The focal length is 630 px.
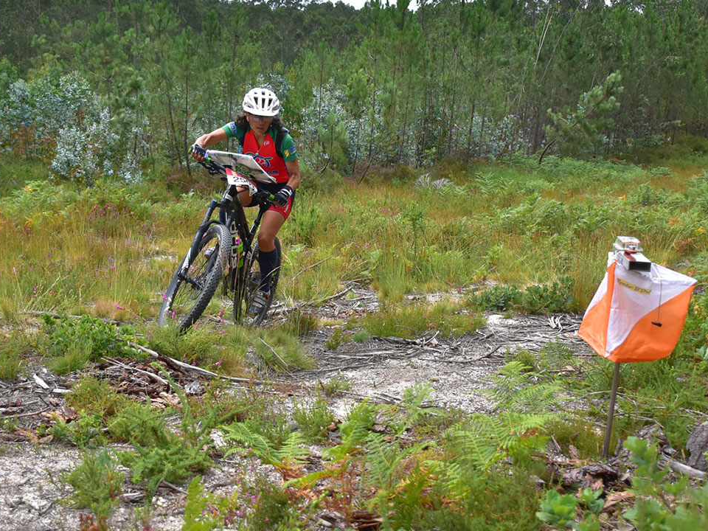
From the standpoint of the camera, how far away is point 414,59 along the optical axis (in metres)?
18.3

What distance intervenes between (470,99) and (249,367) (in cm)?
1695

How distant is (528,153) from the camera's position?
2774 cm

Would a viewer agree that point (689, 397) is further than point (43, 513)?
Yes

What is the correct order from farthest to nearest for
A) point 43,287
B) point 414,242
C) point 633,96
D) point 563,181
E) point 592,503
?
point 633,96, point 563,181, point 414,242, point 43,287, point 592,503

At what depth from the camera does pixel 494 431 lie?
9.92 ft

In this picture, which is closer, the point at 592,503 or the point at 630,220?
the point at 592,503

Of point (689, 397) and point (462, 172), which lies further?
point (462, 172)

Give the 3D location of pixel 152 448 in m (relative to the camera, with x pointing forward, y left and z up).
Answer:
(3.01, 0.97, -0.88)

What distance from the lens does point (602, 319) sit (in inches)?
118

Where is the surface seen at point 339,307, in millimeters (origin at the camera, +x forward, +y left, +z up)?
(6495, 149, -437)

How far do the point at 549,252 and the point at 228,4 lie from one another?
68270 millimetres

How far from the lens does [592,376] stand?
13.7ft

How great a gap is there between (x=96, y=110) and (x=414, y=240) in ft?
46.9

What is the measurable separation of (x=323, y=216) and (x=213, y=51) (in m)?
8.95

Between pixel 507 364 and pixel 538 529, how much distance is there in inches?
46.5

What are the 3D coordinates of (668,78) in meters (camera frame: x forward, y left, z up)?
(33.34, -16.48, 9.80)

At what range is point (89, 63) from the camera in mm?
29595

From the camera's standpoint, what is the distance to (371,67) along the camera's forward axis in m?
18.9

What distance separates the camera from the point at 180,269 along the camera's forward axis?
194 inches

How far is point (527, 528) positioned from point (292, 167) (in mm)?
3716

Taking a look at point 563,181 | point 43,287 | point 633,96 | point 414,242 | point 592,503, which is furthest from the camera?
point 633,96

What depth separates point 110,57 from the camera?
101ft
